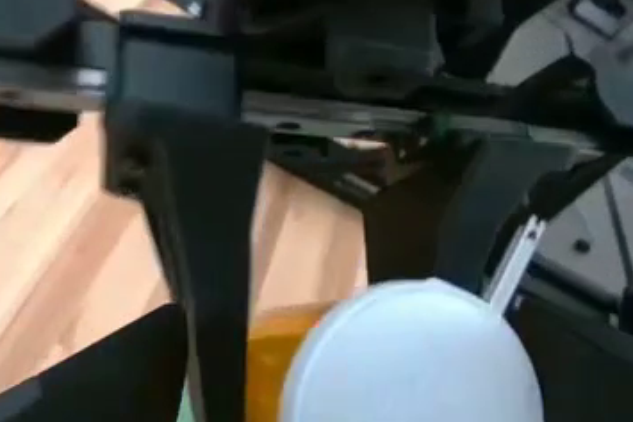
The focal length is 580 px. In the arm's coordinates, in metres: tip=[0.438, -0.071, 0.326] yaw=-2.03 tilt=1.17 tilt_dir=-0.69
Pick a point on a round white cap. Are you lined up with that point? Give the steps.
Round white cap: pixel (411, 410)
Spot straight below the gripper: (349, 327)
Error right in the picture ≈ 0.002 m
Error up in the picture ≈ -0.021 m
Picture right, in the arm's axes = (cos(yaw), sin(yaw)) = (cos(-2.03), sin(-2.03)) = (-0.443, -0.896)
Picture up, in the arm's axes = (-sin(yaw), cos(yaw)) = (0.896, -0.443)
Move = error right · picture right + error up · picture up = 0.002 · (-0.443, -0.896) + (-0.021) · (0.896, -0.443) = (-0.020, 0.008) m
Goal = tip + move = (0.438, -0.071) + (-0.020, 0.008) = (0.418, -0.063) m
Length of the move = √((-0.020)² + 0.008²) = 0.022 m
Lined up (within 0.02 m)? 0.022 ≥ 0.02, so no
